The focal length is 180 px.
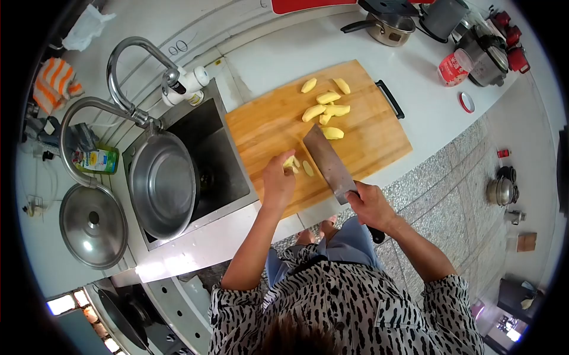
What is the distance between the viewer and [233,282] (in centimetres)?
25.9

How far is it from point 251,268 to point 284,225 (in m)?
0.162

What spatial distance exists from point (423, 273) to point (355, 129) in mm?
356

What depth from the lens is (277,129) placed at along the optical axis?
0.423 metres

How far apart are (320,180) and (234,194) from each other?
37.4cm

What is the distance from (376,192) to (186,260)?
0.555 metres

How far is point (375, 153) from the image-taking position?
15.94 inches

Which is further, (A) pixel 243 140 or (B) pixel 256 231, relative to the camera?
(A) pixel 243 140

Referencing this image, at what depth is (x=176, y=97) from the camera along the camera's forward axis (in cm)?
40.0

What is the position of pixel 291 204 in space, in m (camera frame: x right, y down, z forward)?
(-0.008, 0.073, 0.407)

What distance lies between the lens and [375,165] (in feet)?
1.331

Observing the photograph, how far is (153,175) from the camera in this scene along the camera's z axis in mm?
548

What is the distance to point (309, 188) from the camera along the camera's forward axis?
0.408 m

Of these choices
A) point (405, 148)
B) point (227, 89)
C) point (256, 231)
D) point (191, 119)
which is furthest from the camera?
point (191, 119)

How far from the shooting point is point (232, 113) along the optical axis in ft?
1.429

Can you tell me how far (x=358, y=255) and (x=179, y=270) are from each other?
1.782ft

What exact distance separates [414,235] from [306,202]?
0.797 feet

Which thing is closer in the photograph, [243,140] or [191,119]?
[243,140]

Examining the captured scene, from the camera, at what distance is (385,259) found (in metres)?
1.239

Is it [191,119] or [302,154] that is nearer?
[302,154]

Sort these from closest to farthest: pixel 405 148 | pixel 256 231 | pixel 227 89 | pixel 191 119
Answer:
pixel 256 231, pixel 405 148, pixel 227 89, pixel 191 119

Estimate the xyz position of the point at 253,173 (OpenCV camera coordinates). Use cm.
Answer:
(-9.5, 0.2, 41.2)

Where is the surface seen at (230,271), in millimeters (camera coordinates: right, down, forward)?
(-114, 175, 273)
